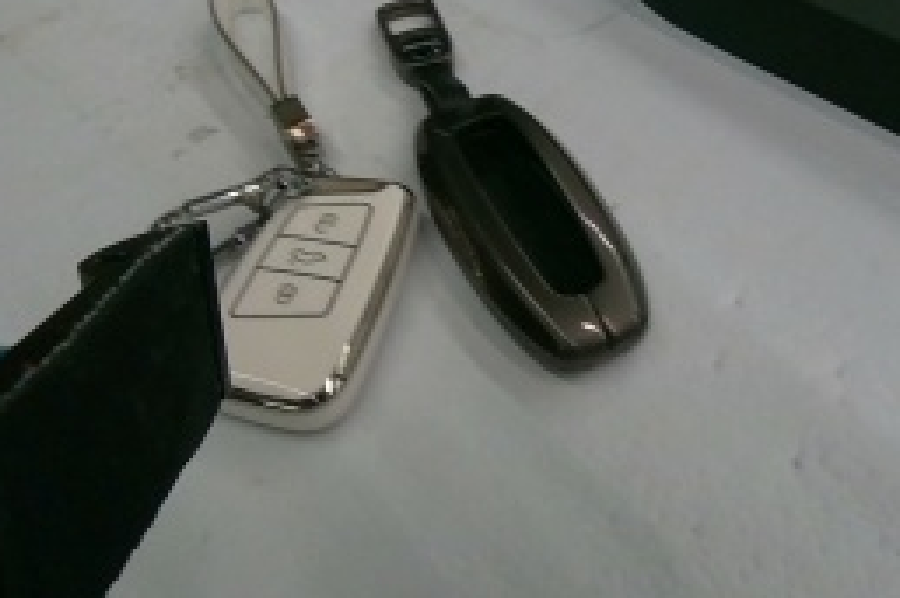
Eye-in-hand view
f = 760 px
the white car key fob @ (x=306, y=292) breadth (mm): 39
distance from camera to the white car key fob @ (x=306, y=292) (mm): 178
